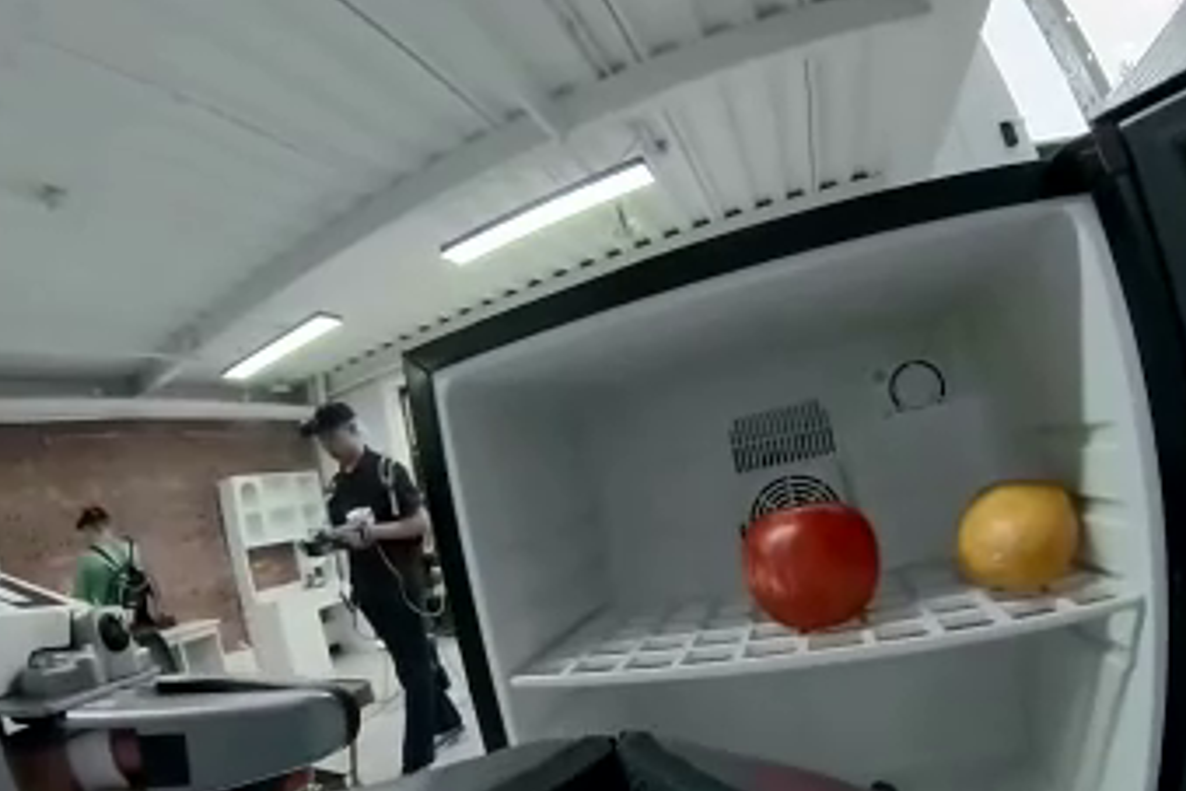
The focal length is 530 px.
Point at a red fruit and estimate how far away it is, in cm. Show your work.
Position in the image: (813, 565)
Opposite edges: (745, 581), (879, 554)
Span in pixels = √((879 − 745)² + (581 − 554)²) = 137 px
Physical span ≈ 7.6 cm
Distance = focal length × physical span / span in pixels = 530 × 7.6 / 137 = 29.4 cm
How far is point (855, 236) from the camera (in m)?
0.230
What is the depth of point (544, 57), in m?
1.827
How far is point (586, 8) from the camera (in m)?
1.611
